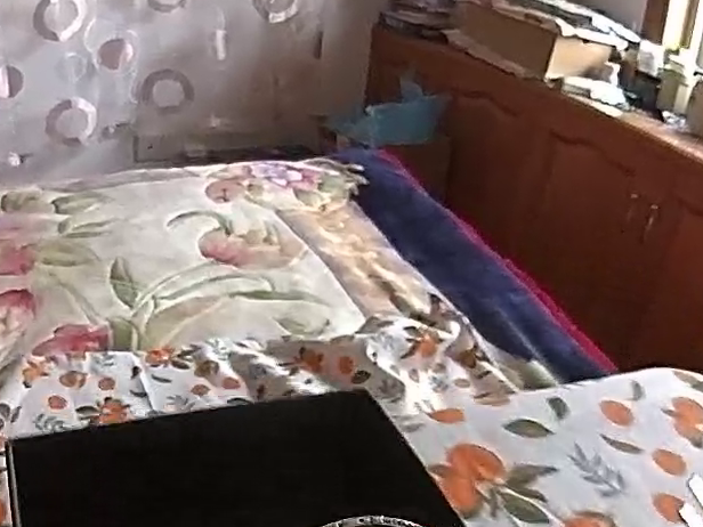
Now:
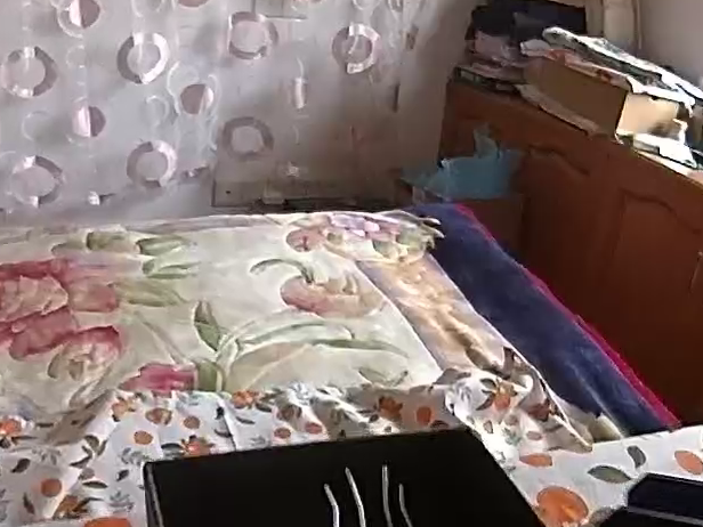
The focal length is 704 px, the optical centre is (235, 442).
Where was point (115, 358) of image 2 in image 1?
[30, 322]
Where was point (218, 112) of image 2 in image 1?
[138, 66]
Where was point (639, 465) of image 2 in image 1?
[561, 418]
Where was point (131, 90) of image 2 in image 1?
[49, 48]
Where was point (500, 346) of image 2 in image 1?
[426, 292]
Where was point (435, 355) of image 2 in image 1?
[358, 303]
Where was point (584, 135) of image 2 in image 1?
[513, 78]
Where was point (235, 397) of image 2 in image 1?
[151, 355]
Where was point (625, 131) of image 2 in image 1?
[555, 74]
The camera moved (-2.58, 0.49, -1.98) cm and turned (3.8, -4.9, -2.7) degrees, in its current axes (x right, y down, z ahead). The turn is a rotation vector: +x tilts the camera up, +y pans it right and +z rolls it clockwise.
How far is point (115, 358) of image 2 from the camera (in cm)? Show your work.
Same point in image 1: (30, 322)
Lens distortion: too large to triangulate
Depth ≈ 91.5 cm
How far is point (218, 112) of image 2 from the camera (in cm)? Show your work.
Same point in image 1: (138, 66)
Lens distortion: too large to triangulate
Depth ≈ 188.0 cm
